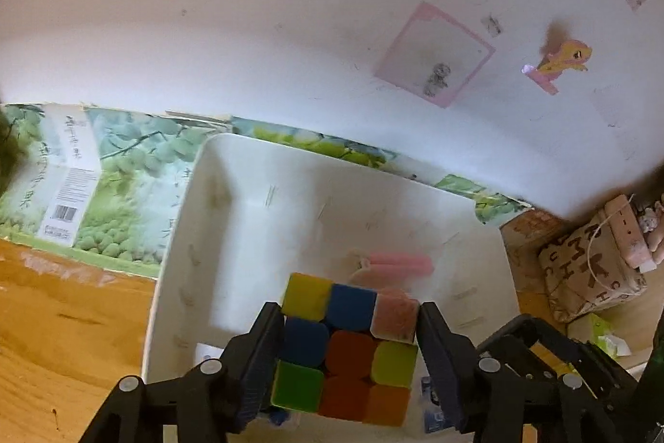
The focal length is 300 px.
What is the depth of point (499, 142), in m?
0.25
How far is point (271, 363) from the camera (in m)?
0.09
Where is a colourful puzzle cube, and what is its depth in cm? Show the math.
Pixel: (350, 307)
Edge pixels: (328, 304), (373, 312)
Span in pixels = sqrt((373 - 328)**2 + (312 - 304)**2) = 46 px
Physical span ~ 1.7 cm
Depth = focal length * physical span / span in pixels = 300 * 1.7 / 46 = 11.1 cm
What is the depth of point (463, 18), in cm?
15.1
